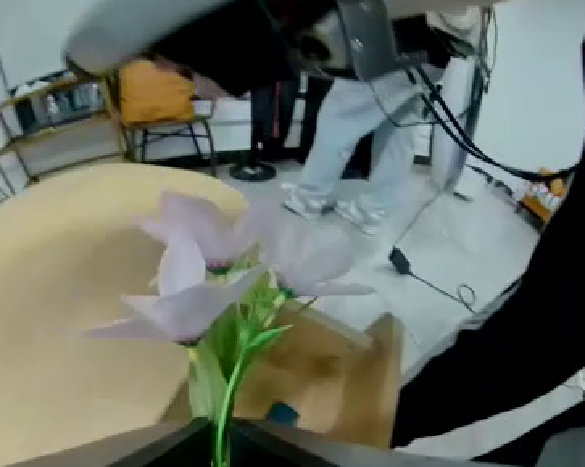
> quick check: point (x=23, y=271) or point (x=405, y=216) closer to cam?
Point (x=23, y=271).
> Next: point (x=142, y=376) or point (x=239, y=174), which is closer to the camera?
Point (x=142, y=376).
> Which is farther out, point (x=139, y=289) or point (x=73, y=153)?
Point (x=73, y=153).
